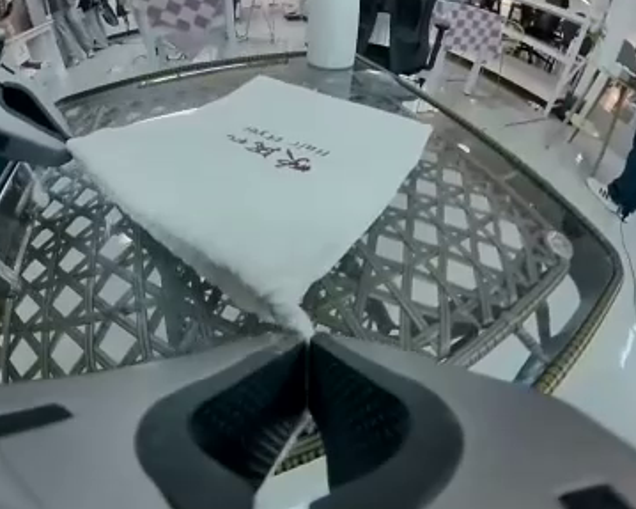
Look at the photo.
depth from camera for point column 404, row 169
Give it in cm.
roughly 23.6 cm

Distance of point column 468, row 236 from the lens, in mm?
roughly 221 mm

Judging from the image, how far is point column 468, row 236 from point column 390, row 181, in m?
roughly 0.086 m

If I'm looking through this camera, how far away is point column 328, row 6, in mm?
roughly 321 mm

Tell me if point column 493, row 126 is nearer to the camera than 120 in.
yes

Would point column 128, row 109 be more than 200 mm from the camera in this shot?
yes

